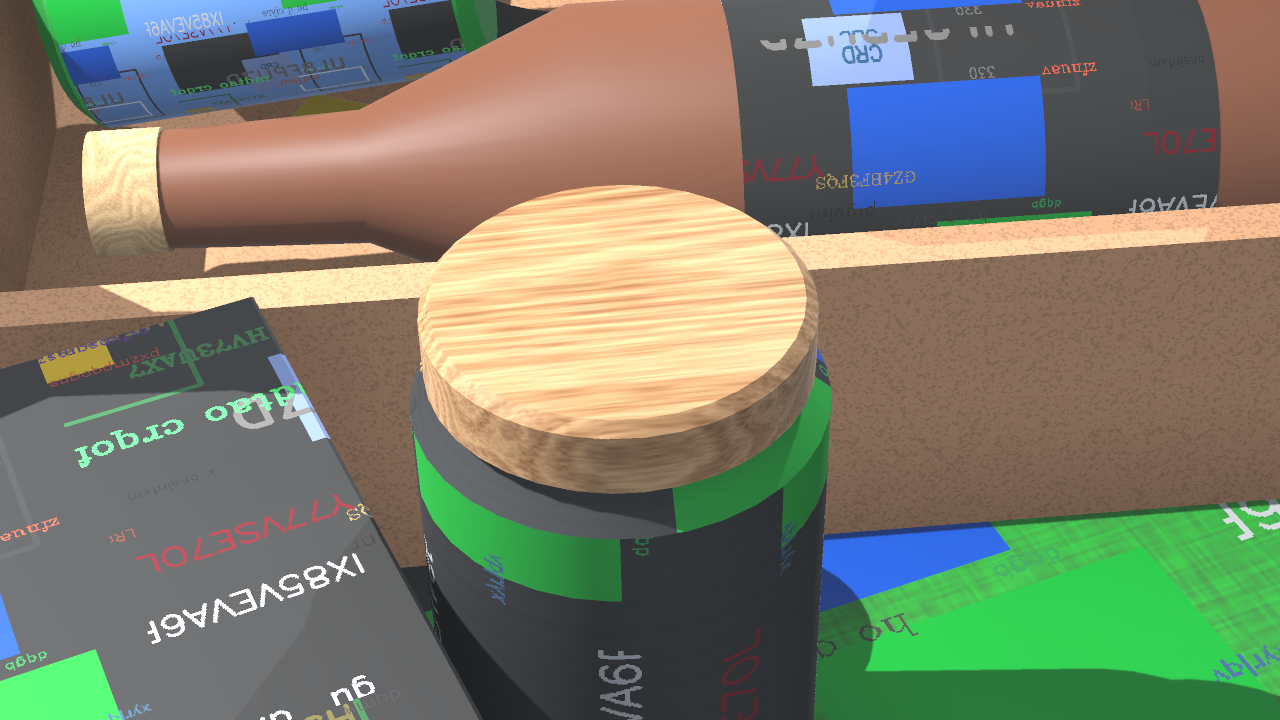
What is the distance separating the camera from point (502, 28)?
1.964 ft

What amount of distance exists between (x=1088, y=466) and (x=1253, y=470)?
38 millimetres

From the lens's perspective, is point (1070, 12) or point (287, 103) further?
point (287, 103)

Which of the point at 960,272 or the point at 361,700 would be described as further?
the point at 960,272

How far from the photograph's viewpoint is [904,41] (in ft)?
1.611

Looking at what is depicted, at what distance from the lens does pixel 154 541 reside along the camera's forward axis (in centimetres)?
35.4

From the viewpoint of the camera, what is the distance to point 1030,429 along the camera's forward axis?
0.463m

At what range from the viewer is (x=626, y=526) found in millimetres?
325

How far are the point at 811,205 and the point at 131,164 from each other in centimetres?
15.8

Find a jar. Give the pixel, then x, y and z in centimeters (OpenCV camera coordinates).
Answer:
(624, 460), at (-0.2, 1.5, 31.8)

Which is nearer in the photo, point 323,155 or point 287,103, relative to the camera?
point 323,155

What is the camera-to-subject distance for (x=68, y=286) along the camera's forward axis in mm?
546

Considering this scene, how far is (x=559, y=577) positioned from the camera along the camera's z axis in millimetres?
332

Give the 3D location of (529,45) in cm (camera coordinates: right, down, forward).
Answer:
(-2.6, -7.3, 49.6)

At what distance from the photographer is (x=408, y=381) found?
17.26 inches

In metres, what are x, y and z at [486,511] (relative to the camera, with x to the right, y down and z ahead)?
(-0.024, 0.023, 0.331)

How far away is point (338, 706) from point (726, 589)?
6.3cm

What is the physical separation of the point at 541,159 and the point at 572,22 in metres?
0.035
